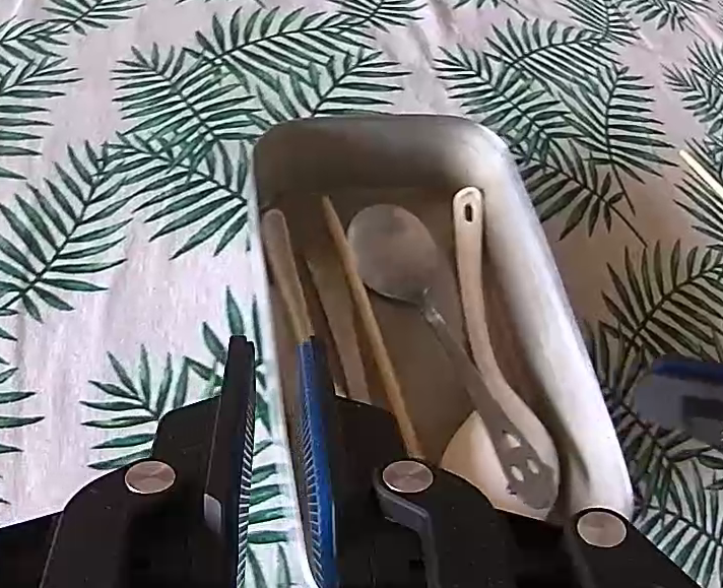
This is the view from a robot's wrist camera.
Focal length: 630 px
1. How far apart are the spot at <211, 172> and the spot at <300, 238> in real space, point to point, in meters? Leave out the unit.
0.063
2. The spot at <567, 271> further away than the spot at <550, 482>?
yes
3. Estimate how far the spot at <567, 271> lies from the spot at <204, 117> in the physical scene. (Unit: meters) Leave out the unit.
0.219
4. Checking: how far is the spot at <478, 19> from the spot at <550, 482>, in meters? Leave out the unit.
0.341
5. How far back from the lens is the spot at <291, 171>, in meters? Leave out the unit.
0.290
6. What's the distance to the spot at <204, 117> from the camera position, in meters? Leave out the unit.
0.334
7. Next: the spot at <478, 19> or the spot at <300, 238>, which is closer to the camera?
spot at <300, 238>
